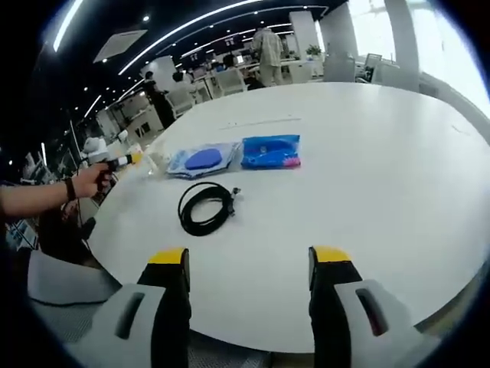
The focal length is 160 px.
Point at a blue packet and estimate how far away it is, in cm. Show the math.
Pixel: (271, 151)
Edge pixels: (243, 152), (298, 152)
Span in the image = 298 − 243 = 55 px
True span ≈ 12.2 cm
Depth = focal length × true span / span in the image = 160 × 12.2 / 55 = 35.5 cm
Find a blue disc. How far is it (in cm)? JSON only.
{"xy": [200, 160], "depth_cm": 41.2}
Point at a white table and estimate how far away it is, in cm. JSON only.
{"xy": [367, 169], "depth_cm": 25.9}
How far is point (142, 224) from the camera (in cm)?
31.5
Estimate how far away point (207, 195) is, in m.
0.314
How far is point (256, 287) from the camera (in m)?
0.176
